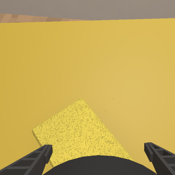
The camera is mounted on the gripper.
- nearest pick (the sponge at (77, 134), point (19, 46)): the sponge at (77, 134)
- measured depth of point (37, 50): 30.7 centimetres
- point (23, 74) distance from the sponge at (77, 134): 14.8 centimetres
- spatial distance point (37, 50) to point (19, 46): 3.6 centimetres
- point (86, 122) range from camera: 18.7 centimetres
- point (93, 50) distance to camera: 29.7 centimetres
- Distance (point (129, 109), point (55, 10)): 54.7 centimetres
- closer one (point (129, 109), point (55, 10)): point (129, 109)
